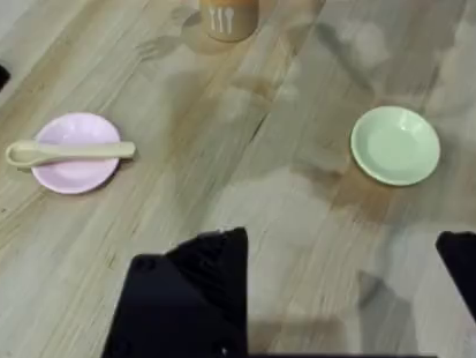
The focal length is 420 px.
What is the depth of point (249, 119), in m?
0.40
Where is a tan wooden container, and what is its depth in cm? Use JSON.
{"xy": [228, 16], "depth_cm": 39.7}
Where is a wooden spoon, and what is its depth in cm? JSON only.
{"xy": [68, 150], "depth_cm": 36.6}
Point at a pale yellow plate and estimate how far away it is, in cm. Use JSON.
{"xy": [395, 144], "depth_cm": 38.4}
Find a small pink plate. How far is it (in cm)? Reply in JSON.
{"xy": [82, 177], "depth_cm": 36.7}
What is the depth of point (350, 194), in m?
0.37
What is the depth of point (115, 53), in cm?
42.0
